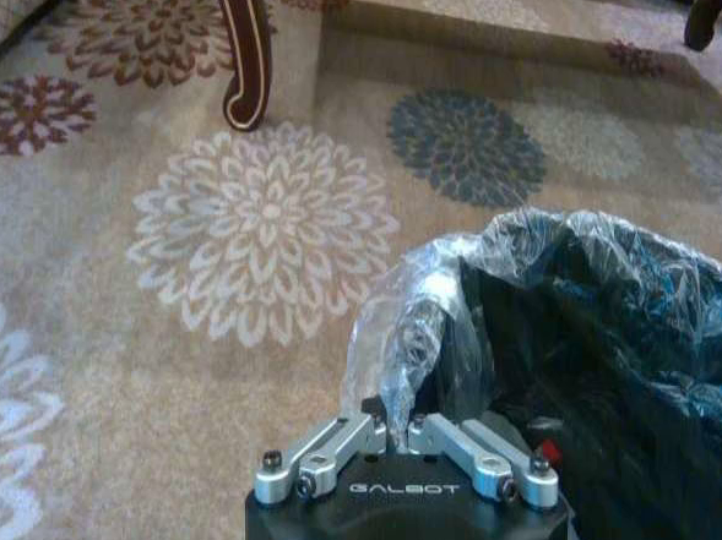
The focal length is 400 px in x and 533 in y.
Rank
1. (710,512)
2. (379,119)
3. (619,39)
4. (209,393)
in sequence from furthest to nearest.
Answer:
1. (619,39)
2. (379,119)
3. (209,393)
4. (710,512)

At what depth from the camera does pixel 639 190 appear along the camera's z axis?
0.876 metres

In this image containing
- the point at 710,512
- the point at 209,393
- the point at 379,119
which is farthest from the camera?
the point at 379,119

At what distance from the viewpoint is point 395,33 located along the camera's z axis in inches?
46.11

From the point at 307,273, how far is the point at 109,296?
0.279 metres

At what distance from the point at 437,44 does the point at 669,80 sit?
0.771 m

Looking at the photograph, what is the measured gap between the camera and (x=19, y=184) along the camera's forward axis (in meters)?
0.663

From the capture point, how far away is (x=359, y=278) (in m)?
0.640

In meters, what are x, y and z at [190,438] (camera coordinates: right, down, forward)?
(-0.203, 0.151, 0.474)

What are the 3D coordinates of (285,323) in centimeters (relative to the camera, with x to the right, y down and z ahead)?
(-11.0, 5.8, 57.7)

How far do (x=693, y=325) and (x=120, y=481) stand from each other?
0.525m

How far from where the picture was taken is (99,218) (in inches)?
25.36

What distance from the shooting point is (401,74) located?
1036 millimetres

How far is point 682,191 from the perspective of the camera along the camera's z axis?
0.898m

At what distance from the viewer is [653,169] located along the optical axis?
932 mm

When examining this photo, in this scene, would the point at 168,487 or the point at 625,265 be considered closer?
the point at 625,265

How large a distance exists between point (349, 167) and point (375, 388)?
63.6 centimetres

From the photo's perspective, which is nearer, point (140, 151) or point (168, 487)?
point (168, 487)

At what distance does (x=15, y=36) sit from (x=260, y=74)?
58.9cm

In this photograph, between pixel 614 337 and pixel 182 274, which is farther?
pixel 182 274

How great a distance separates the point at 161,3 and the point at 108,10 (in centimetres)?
12.6

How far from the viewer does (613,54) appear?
130.2 cm

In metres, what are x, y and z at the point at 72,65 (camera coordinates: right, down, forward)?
(-0.620, -0.330, 0.868)
